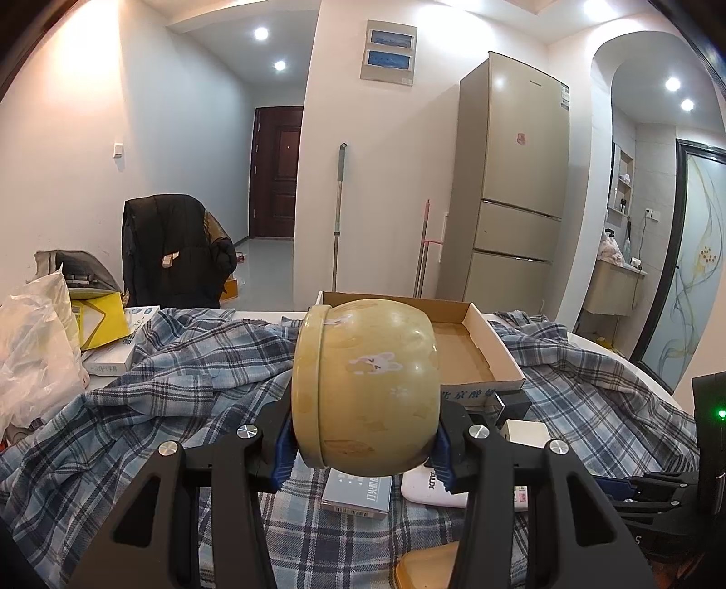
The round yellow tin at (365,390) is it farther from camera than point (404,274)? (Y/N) N
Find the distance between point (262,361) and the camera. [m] 0.305 m
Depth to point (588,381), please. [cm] 30.4 cm
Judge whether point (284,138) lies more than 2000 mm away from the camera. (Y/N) Y
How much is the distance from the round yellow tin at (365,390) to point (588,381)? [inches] 16.4 in
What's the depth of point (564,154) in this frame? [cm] 100.5 cm
